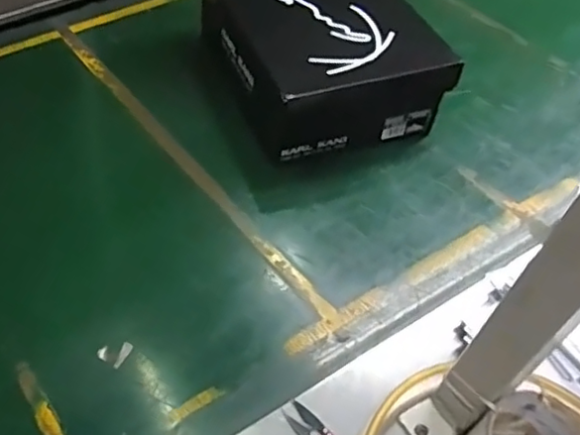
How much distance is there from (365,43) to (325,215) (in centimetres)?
22.4

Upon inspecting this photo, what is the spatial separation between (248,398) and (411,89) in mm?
436

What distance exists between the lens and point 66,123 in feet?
3.226

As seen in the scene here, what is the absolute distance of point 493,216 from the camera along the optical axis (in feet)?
2.508

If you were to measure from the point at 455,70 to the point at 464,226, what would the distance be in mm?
194

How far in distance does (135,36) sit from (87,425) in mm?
635

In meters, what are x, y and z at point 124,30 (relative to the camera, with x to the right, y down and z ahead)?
(-0.267, -0.299, 0.949)

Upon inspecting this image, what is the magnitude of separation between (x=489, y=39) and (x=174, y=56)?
1.710 feet

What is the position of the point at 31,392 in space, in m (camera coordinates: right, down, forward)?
(-0.250, 0.170, 0.541)

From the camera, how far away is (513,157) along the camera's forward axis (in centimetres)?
84.7

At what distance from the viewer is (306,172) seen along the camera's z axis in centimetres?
77.4

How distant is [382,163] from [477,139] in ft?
0.510

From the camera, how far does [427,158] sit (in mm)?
825

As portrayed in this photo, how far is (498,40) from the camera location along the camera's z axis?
105.8 cm

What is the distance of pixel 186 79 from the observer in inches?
34.62

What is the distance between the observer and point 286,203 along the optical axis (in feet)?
2.453

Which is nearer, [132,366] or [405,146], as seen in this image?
[132,366]

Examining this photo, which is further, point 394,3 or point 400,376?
point 394,3

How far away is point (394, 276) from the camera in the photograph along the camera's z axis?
68.5 cm

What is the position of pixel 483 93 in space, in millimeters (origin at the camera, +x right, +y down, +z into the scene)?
(273, -177, 929)
